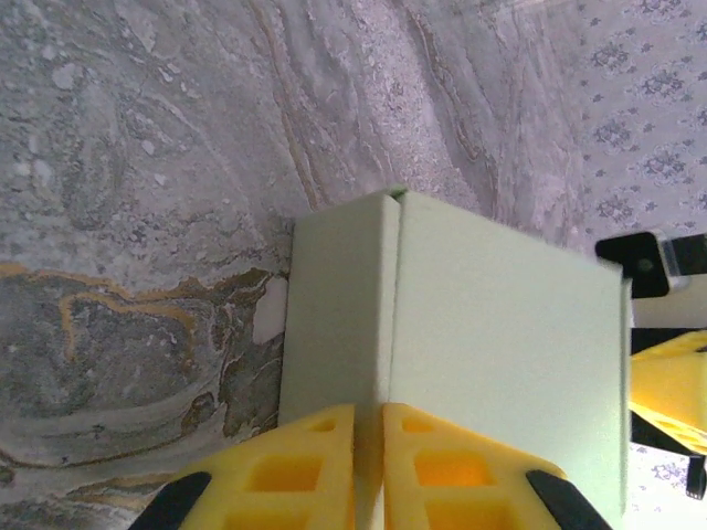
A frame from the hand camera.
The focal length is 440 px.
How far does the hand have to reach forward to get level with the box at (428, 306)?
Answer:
22 mm
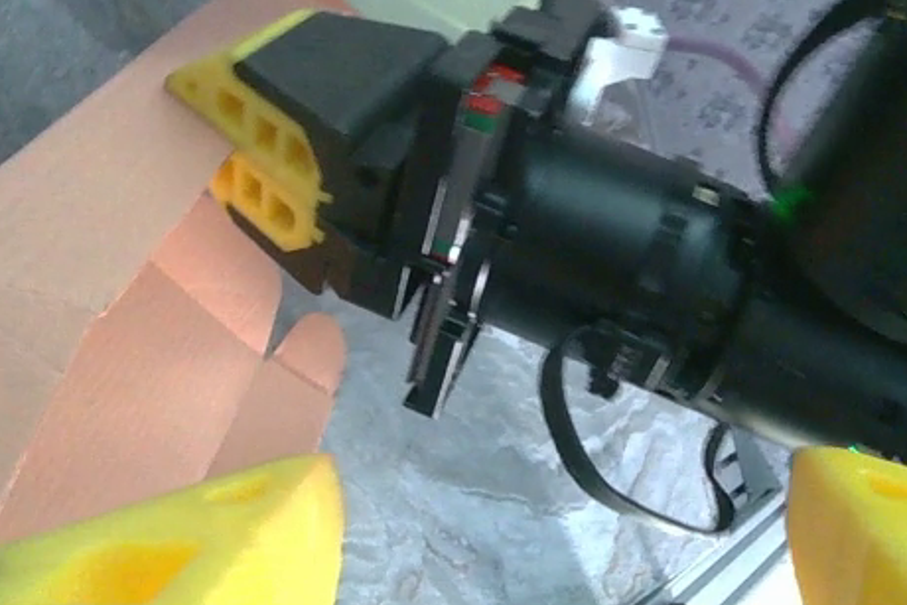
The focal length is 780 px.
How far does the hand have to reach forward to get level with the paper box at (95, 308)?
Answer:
51 mm
